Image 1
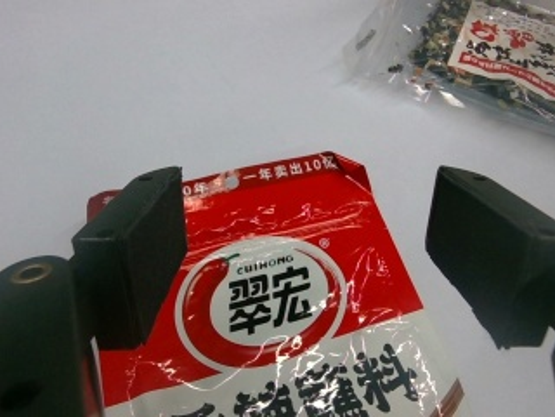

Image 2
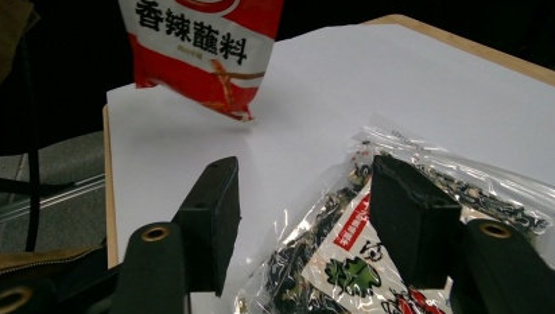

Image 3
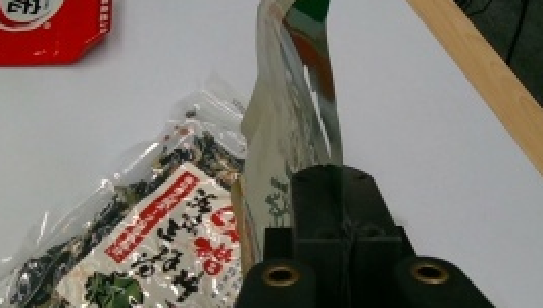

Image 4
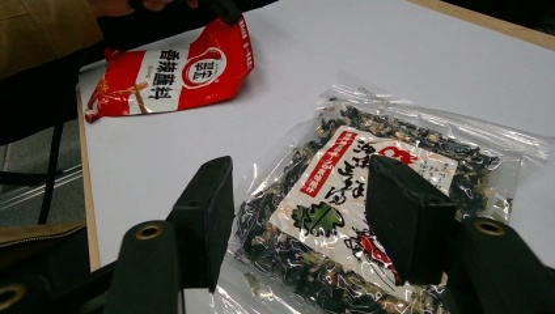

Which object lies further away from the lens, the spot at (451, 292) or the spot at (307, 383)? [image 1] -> Of the spot at (451, 292) and the spot at (307, 383), the one sitting further away is the spot at (451, 292).
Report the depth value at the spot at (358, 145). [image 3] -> The estimated depth of the spot at (358, 145) from the camera is 36.7cm.
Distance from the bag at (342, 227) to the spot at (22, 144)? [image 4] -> The direct distance between the spot at (22, 144) and the bag at (342, 227) works out to 176.1cm.
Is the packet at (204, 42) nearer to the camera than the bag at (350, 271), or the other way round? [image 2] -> Between the bag at (350, 271) and the packet at (204, 42), the lens is nearest to the bag.
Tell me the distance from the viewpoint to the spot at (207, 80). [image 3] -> The z-distance from the camera to the spot at (207, 80) is 38.0cm.
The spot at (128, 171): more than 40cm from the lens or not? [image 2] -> No
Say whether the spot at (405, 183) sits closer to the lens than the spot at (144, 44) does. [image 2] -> Yes
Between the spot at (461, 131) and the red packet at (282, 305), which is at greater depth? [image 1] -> Of the spot at (461, 131) and the red packet at (282, 305), the one with the larger depth is the spot at (461, 131).
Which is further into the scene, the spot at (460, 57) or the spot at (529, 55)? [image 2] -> Depth comparison of the spot at (460, 57) and the spot at (529, 55): the farther is the spot at (529, 55).
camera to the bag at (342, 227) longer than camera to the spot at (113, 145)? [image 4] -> No
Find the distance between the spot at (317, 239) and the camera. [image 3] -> The range from the camera to the spot at (317, 239) is 7.8cm.
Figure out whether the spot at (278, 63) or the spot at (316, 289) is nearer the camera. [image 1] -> Of the spot at (316, 289) and the spot at (278, 63), the camera is closer to the spot at (316, 289).
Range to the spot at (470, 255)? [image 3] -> The image puts the spot at (470, 255) at a depth of 33.2cm.
